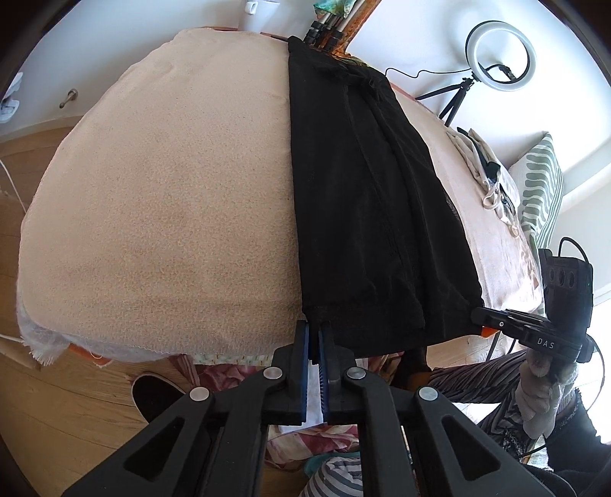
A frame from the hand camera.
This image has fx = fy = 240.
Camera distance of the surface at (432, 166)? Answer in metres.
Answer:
Close to 0.284 m.
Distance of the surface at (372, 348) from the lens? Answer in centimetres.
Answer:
The depth is 15.6 cm.
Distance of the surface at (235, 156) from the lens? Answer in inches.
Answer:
Its depth is about 6.4 in.
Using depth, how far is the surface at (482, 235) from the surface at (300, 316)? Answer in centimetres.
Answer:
It comes to 34.7 cm.
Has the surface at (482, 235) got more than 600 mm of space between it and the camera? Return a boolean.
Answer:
false
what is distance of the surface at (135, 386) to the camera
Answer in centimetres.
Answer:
Looks like 31.9 cm.
